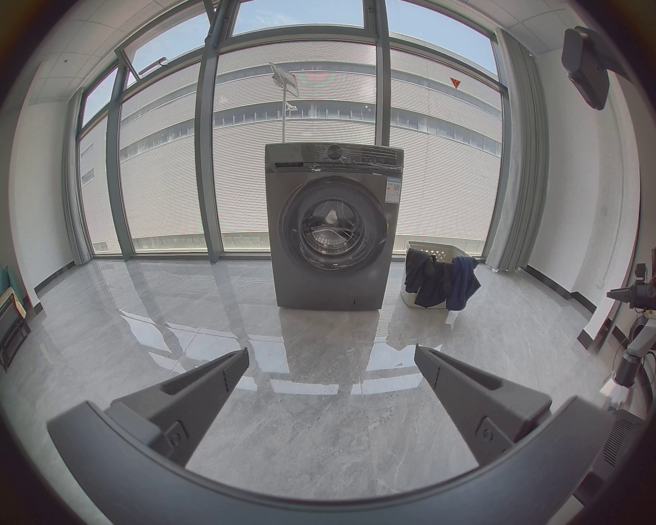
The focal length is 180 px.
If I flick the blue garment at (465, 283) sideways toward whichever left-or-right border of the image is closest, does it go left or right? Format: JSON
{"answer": "right"}
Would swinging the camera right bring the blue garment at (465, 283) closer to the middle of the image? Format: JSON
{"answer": "yes"}
